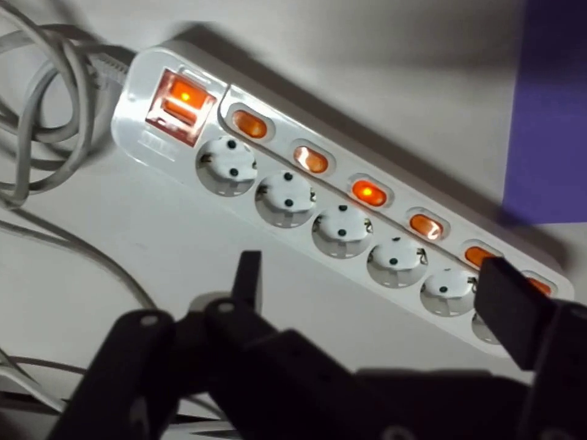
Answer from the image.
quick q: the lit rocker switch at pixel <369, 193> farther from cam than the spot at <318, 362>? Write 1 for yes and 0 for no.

1

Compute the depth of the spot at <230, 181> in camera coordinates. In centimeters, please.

Around 30.2 centimeters.

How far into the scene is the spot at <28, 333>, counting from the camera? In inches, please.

The camera is 16.8 inches from the spot at <28, 333>.

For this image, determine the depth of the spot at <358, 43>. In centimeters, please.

28.0 centimeters, roughly.

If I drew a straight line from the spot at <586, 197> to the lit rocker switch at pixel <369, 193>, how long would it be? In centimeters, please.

That's roughly 15.5 centimeters.

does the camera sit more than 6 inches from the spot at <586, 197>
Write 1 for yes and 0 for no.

1

